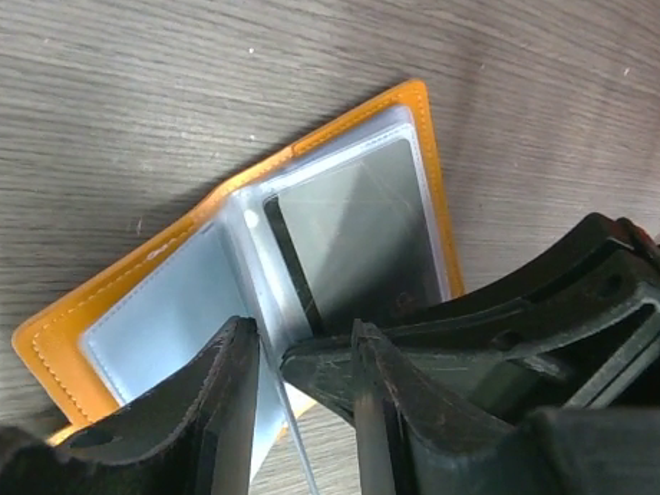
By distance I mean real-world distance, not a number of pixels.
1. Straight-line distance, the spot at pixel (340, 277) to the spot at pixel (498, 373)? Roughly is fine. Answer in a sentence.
Between the spot at pixel (340, 277) and the spot at pixel (498, 373), the distance is 6 centimeters.
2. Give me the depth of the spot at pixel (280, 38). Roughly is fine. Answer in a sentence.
From the lens, the spot at pixel (280, 38) is about 17 centimeters away.
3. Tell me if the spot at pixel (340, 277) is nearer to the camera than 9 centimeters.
No
